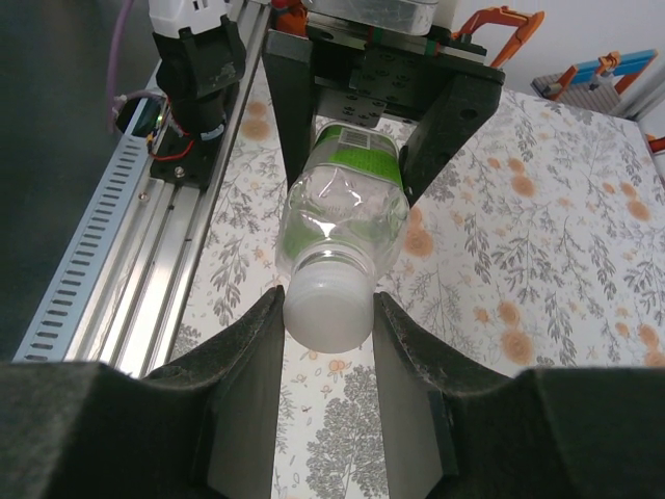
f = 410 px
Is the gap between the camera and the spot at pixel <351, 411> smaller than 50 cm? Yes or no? yes
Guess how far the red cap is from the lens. no red cap in view
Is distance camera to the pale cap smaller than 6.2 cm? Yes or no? no
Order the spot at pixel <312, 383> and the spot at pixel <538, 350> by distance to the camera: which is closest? the spot at pixel <312, 383>
